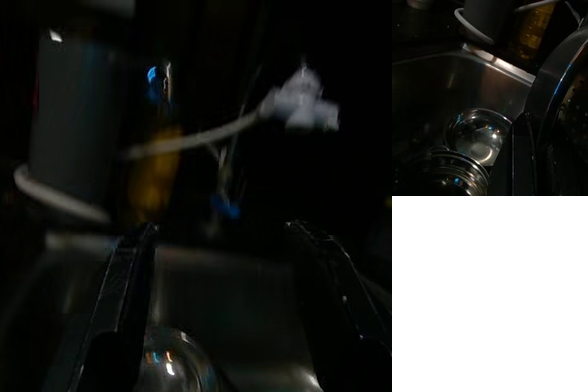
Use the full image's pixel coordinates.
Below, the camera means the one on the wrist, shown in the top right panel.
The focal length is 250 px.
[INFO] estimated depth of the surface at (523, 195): 6.4 centimeters
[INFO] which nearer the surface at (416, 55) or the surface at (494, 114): The surface at (416, 55)
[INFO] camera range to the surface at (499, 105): 59.4 centimeters
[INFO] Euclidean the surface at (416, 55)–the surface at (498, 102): 21.4 centimeters
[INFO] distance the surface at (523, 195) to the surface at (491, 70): 52.5 centimeters
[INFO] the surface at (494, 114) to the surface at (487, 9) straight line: 24.3 centimeters
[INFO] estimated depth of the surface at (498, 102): 59.4 centimeters
